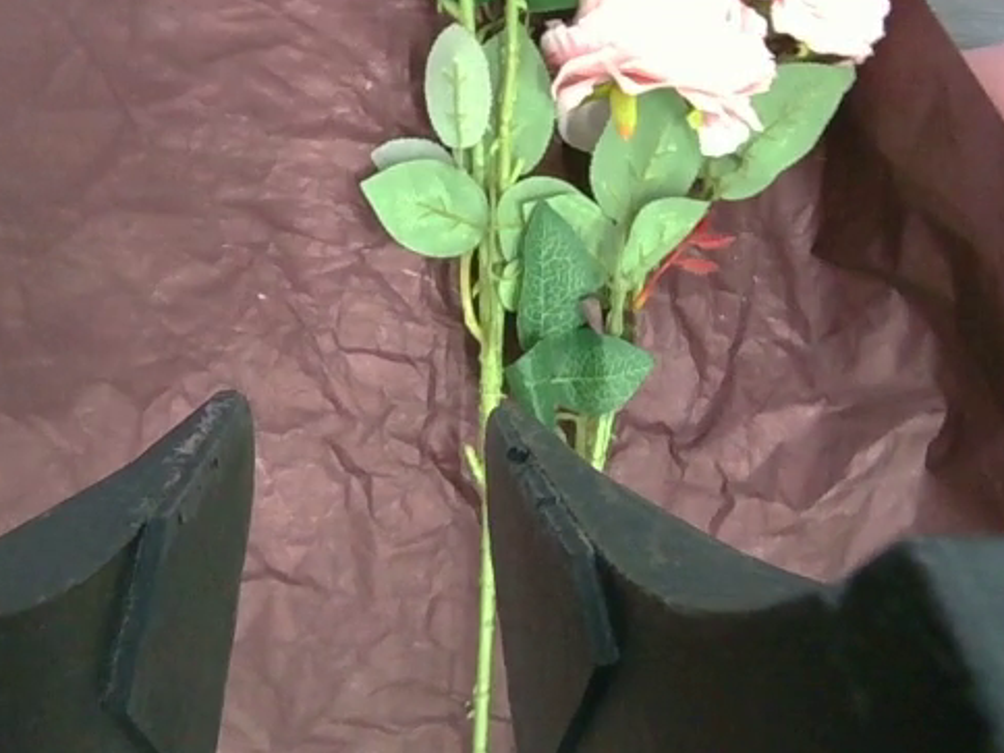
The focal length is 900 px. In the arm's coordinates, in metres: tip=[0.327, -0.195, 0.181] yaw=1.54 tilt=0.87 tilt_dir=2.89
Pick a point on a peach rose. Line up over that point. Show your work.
Peach rose: pixel (662, 32)
Spot straight below the gripper: (250, 345)
Error right in the image ≈ 0.121 m
Error up in the image ≈ 0.100 m
Image right, in the arm's axes = (cos(yaw), sin(yaw)) = (cos(1.54), sin(1.54)) = (0.031, 1.000)
Image up, in the arm's axes = (-sin(yaw), cos(yaw)) = (-1.000, 0.031)
Move = error right × image right + error up × image up = 0.121 × (0.031, 1.000) + 0.100 × (-1.000, 0.031) = (-0.096, 0.124) m
Goal = tip + move = (0.327, -0.195) + (-0.096, 0.124) = (0.231, -0.071) m
Length of the move = √((-0.096)² + 0.124²) = 0.157 m
Lined up before moving (within 0.02 m)? 0.157 ≥ 0.02, so no
